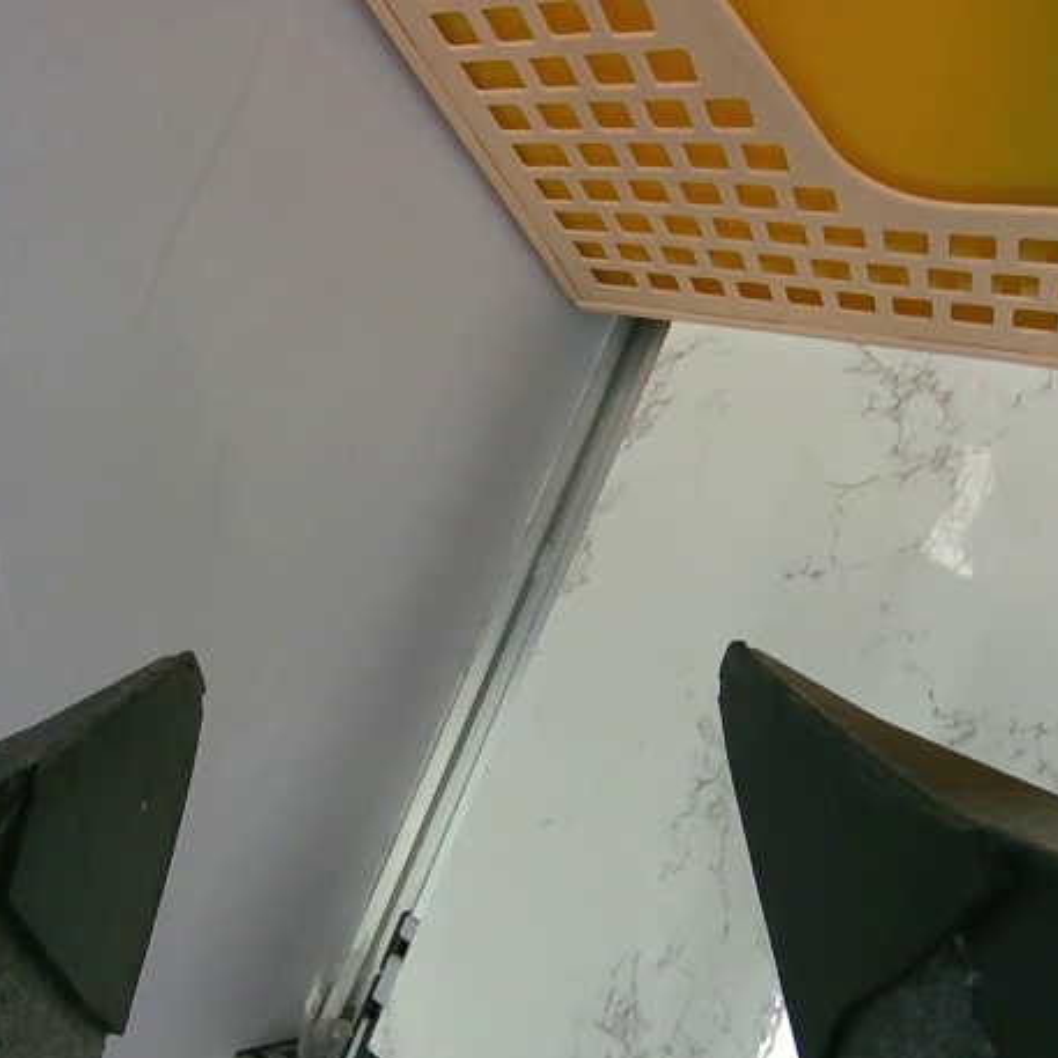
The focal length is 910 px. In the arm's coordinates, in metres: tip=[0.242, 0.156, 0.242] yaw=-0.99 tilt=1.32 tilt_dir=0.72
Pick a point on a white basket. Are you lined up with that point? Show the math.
White basket: at (672, 179)
Where the gripper would land if lowered straight down: (755, 822)
Error right in the picture ≈ 0.021 m (measured in the arm's xy plane; from this camera angle, the point appears left of the landing spot)
Error up in the picture ≈ 0.210 m
Picture right, in the arm's axes = (cos(yaw), sin(yaw)) = (cos(-0.99), sin(-0.99)) = (0.549, -0.836)
Picture up, in the arm's axes = (-sin(yaw), cos(yaw)) = (0.836, 0.549)
Move = error right × picture right + error up × picture up = 0.021 × (0.549, -0.836) + 0.210 × (0.836, 0.549) = (0.187, 0.098) m
Goal = tip + move = (0.242, 0.156) + (0.187, 0.098) = (0.429, 0.254) m
Distance to move = √(0.187² + 0.098²) = 0.211 m
Lined up (within 0.02 m)? 0.211 ≥ 0.02, so no
